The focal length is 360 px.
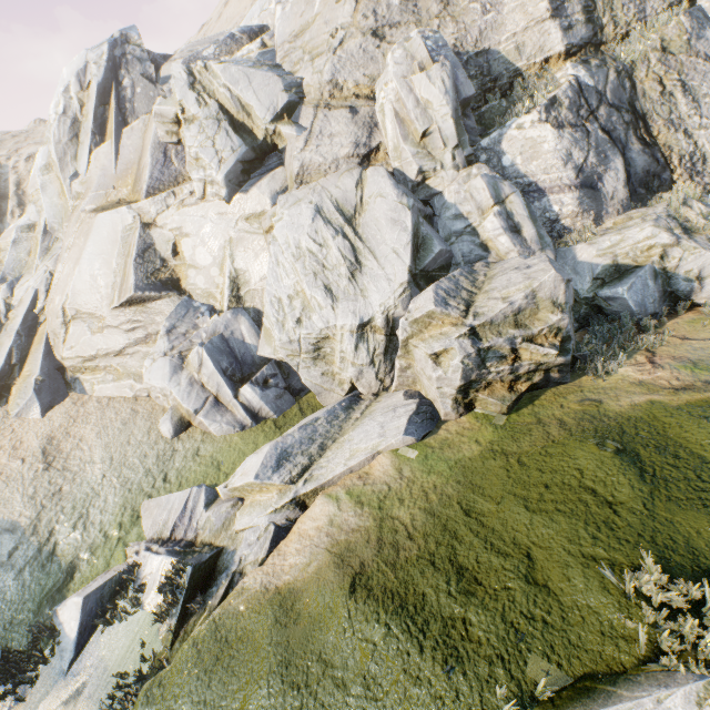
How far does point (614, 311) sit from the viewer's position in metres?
8.12

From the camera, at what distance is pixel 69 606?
23.3 ft

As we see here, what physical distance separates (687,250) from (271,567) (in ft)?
34.7

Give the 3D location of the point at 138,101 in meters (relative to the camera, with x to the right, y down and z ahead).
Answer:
(-9.22, -10.77, 15.09)

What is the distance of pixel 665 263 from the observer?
7.79 m

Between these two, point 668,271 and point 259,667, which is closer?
point 259,667

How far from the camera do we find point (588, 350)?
7402mm

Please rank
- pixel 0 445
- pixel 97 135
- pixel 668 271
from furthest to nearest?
pixel 97 135 → pixel 0 445 → pixel 668 271

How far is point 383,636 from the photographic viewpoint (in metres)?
4.37

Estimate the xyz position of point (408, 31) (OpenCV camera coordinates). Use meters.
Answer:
(1.72, -10.34, 11.35)

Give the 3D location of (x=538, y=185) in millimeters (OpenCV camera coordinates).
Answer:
(5022, -4628, 9711)

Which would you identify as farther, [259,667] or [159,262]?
[159,262]

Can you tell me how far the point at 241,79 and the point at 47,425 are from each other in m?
13.4

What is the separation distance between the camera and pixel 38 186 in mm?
18531

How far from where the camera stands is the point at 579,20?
402 inches

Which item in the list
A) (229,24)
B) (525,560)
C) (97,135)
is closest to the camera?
(525,560)

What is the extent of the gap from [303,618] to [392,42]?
50.3ft

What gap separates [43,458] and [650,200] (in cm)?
1907

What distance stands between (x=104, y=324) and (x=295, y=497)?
410 inches

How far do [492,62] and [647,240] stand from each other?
731 cm

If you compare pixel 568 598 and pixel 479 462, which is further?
pixel 479 462

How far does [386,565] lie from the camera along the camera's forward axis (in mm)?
5344

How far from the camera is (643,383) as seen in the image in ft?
21.6
